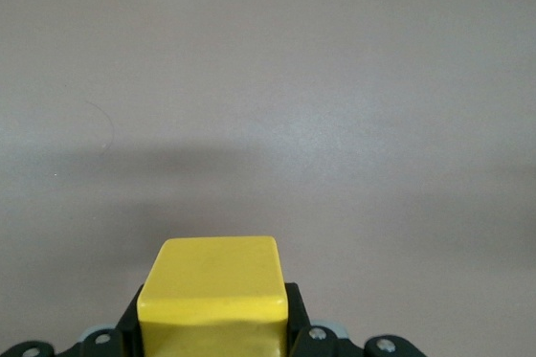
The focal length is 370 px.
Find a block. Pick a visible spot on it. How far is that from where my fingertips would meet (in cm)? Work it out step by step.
Where the fingertips would meet: at (219, 300), depth: about 16.4 cm
Block: at (213, 284), depth: about 12.7 cm
Ahead = object depth - fingertip depth = 12.7 - 16.4 = -3.7 cm
Right of the fingertips: about 0.1 cm
Down from the fingertips: about -1.9 cm
Total distance = sqrt(ahead^2 + right^2 + down^2) = sqrt((-3.7)^2 + 0.1^2 + (-1.9)^2) = 4.2 cm
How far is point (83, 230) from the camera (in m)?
0.375
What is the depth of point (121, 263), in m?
0.376
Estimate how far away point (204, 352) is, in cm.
12.0
